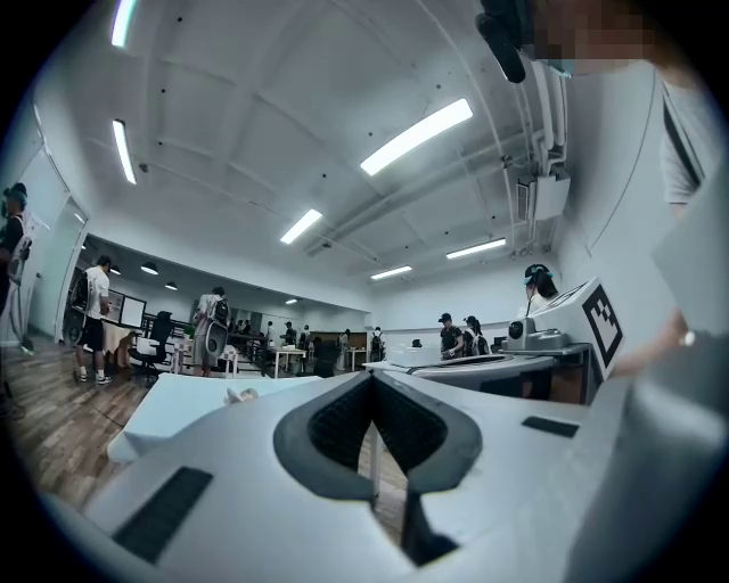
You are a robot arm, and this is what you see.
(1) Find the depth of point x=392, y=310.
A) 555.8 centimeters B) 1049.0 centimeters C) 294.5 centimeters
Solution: A) 555.8 centimeters
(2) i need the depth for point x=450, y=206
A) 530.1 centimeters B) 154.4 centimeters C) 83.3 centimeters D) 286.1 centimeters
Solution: D) 286.1 centimeters
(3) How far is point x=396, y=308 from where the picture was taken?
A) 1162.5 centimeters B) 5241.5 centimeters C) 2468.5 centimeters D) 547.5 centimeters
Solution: D) 547.5 centimeters
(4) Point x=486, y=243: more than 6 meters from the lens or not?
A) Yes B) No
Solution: B) No
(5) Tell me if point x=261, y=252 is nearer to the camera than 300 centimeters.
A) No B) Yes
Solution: A) No
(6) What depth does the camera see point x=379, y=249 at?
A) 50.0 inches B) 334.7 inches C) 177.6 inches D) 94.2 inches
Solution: C) 177.6 inches
